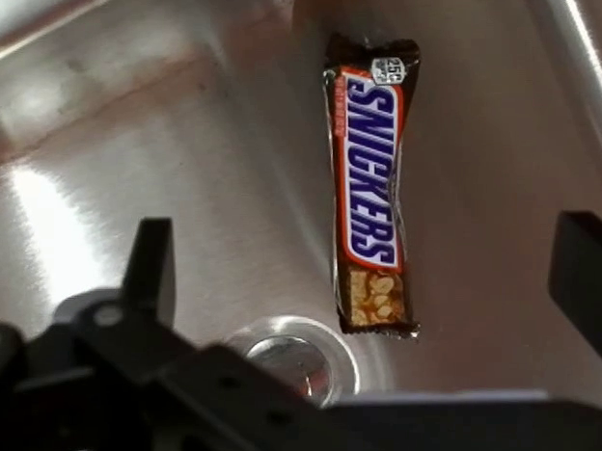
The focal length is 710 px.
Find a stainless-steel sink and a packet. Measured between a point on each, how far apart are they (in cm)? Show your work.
Stainless-steel sink: at (475, 161), depth ≈ 29.3 cm
Packet: at (369, 173), depth ≈ 28.1 cm
Gap in the image plane ≈ 4.7 cm
Depth gap = 29.3 − 28.1 = 1.2 cm
Distance = √(gap in the image plane² + depth gap²) = √(4.7² + 1.2²) = 4.9 cm
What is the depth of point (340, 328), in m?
0.312
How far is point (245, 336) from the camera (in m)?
0.320
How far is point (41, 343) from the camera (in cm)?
11.8
